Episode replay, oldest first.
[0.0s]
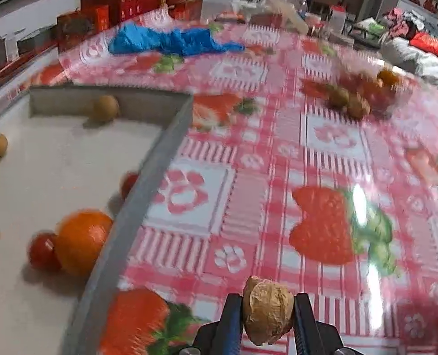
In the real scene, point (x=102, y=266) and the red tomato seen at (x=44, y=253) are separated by 49 mm, point to point.
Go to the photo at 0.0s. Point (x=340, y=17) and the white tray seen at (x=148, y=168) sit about 904 mm from each other.
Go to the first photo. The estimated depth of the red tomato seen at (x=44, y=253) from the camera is 136 mm.
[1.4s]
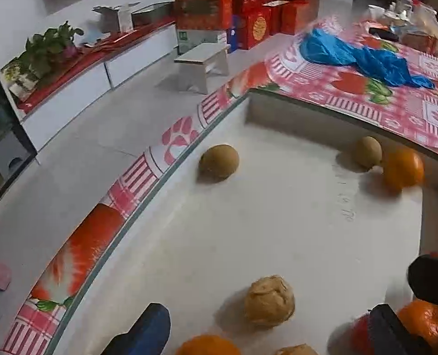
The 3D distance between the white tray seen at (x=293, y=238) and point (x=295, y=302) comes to 46 mm.
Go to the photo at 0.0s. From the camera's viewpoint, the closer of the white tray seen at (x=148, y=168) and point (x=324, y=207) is the white tray seen at (x=148, y=168).
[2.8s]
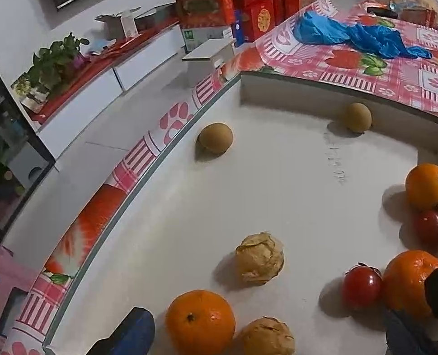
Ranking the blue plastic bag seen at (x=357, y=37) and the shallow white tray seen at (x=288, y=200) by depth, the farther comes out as the blue plastic bag.
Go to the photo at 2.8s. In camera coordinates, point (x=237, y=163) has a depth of 231 mm.
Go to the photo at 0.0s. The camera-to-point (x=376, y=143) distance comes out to 281 mm.
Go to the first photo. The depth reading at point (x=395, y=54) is 1850 mm.
